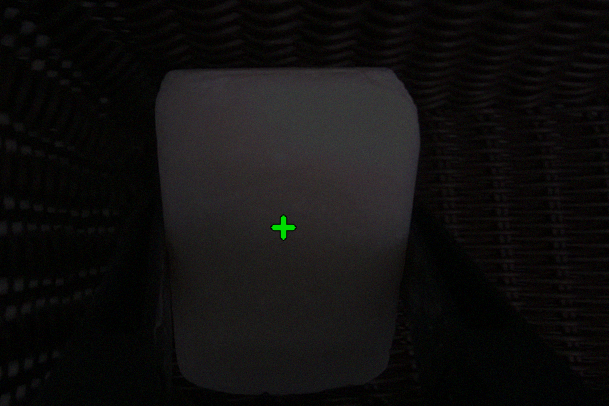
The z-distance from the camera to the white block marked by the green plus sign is 4 inches.
